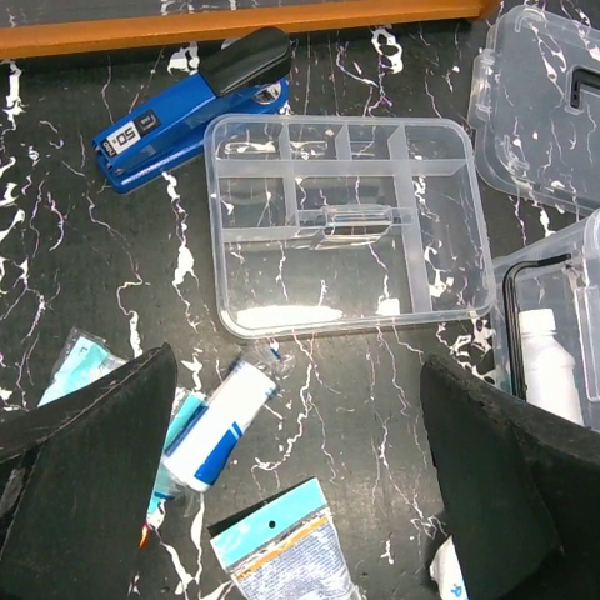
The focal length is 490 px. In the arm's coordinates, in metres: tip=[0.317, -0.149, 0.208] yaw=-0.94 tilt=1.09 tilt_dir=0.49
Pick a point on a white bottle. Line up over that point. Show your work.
White bottle: pixel (553, 393)
Going straight down, the gripper lands at: (234, 386)
Offset right in the image ≈ 0.216 m
Offset up in the image ≈ -0.004 m
Image right, in the arm's axes = (cos(yaw), sin(yaw)) = (cos(-0.94), sin(-0.94)) = (0.590, -0.808)
Image up, in the arm's axes = (-sin(yaw), cos(yaw)) = (0.808, 0.590)
Move = offset right * image right + offset up * image up = 0.216 * (0.590, -0.808) + (-0.004) * (0.808, 0.590) = (0.124, -0.177) m
Goal = tip + move = (0.317, -0.149) + (0.124, -0.177) = (0.441, -0.326) m
Length of the move = sqrt(0.124^2 + (-0.177)^2) = 0.216 m
Lined up before moving (within 0.02 m)? 0.216 >= 0.02, so no
